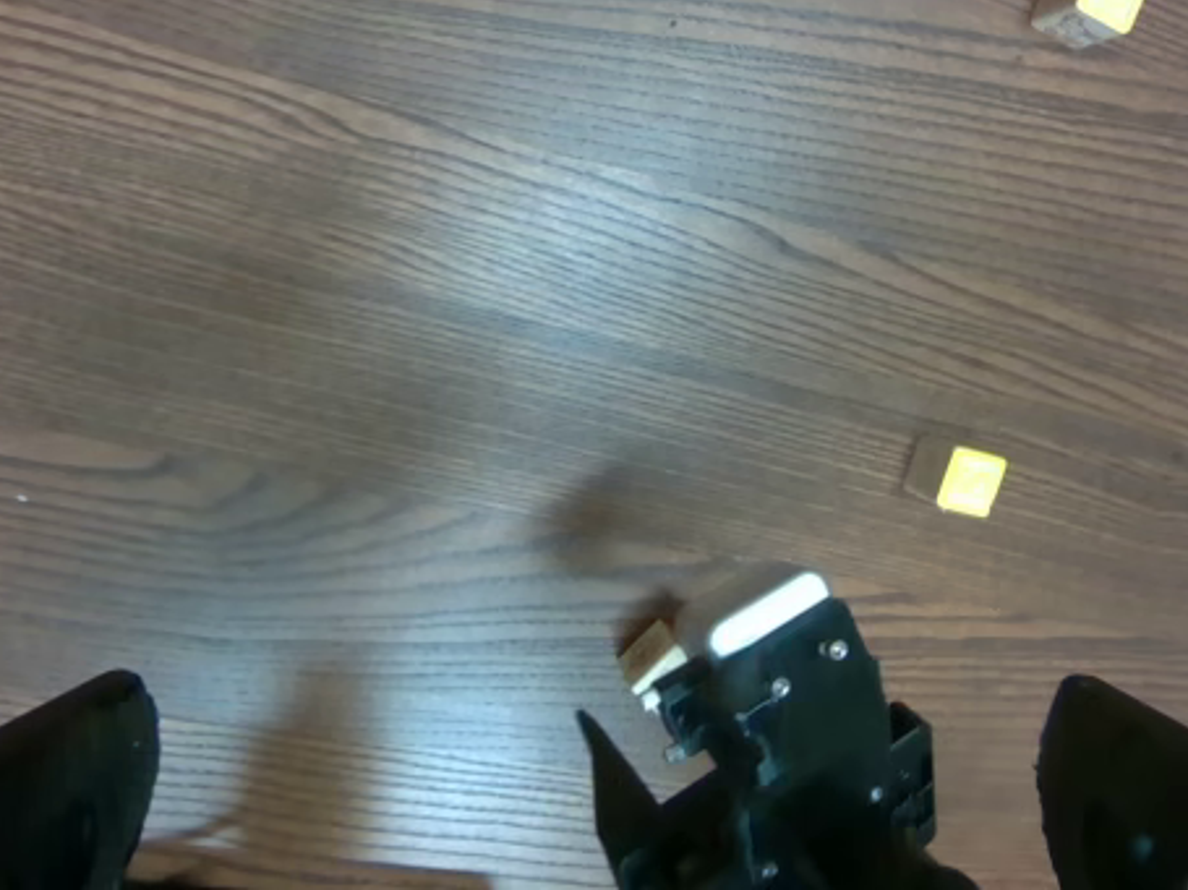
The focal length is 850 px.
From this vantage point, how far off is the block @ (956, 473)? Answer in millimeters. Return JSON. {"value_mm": 397}
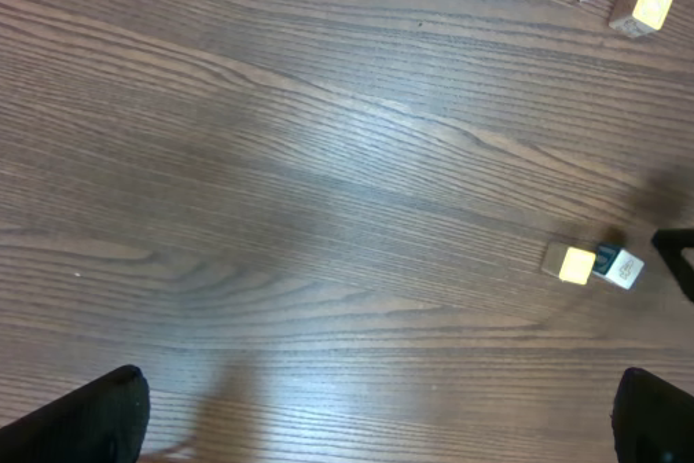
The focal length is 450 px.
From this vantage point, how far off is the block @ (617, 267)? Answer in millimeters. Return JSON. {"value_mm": 412}
